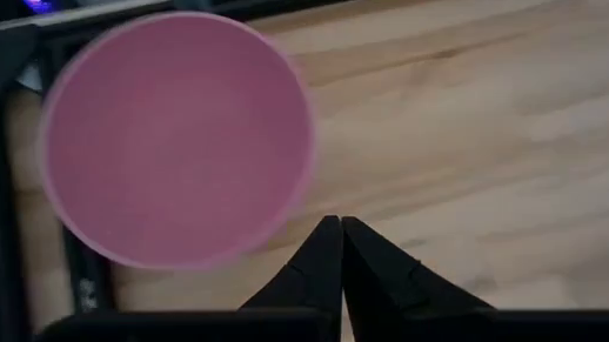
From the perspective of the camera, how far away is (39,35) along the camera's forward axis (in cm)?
27.0

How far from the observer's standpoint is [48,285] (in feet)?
0.797

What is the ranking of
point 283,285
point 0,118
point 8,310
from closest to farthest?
point 283,285, point 8,310, point 0,118

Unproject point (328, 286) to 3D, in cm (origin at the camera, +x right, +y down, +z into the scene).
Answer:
(0.4, 2.0, 6.6)

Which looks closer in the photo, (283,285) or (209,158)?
(283,285)

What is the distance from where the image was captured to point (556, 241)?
0.272m

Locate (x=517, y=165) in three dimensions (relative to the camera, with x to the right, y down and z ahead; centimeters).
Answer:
(16.0, -0.4, 28.2)

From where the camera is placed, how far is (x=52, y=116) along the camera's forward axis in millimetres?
214

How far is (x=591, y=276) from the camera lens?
0.878ft

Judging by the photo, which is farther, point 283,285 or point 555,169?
point 555,169

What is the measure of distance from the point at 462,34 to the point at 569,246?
179mm

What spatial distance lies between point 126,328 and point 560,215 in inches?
12.47

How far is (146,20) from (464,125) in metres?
0.230

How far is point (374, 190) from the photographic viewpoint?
274mm

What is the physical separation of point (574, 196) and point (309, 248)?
0.280m

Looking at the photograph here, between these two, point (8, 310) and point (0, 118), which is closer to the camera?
point (8, 310)

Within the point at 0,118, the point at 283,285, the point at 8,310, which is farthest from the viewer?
the point at 0,118

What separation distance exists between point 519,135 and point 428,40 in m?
0.101

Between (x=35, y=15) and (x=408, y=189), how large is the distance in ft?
0.980

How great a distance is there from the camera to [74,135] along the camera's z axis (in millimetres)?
224

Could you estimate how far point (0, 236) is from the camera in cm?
24.1

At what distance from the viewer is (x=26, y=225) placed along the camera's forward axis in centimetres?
25.0

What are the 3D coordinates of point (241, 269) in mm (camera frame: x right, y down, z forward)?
(-43, 67, 260)
